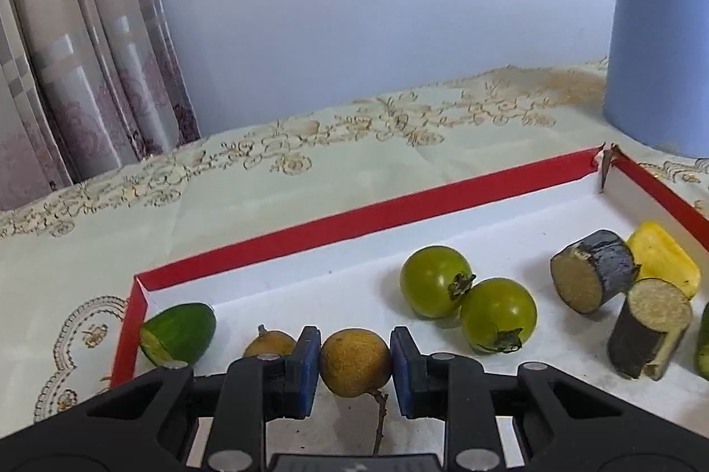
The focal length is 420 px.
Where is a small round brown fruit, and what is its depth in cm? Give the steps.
Pixel: (357, 363)
Edges: (355, 328), (355, 396)
Span in the image = 396 − 328 = 68 px
Physical span ≈ 2.3 cm
Depth = focal length × physical span / span in the image = 420 × 2.3 / 68 = 14.2 cm
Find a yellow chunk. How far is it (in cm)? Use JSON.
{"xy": [657, 254], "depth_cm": 18.0}
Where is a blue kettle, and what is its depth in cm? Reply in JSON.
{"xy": [679, 83], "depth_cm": 27.4}
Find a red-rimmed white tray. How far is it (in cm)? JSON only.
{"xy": [328, 274], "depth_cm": 24.2}
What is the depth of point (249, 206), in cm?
31.9
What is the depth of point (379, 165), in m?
0.340
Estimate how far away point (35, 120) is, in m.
0.568
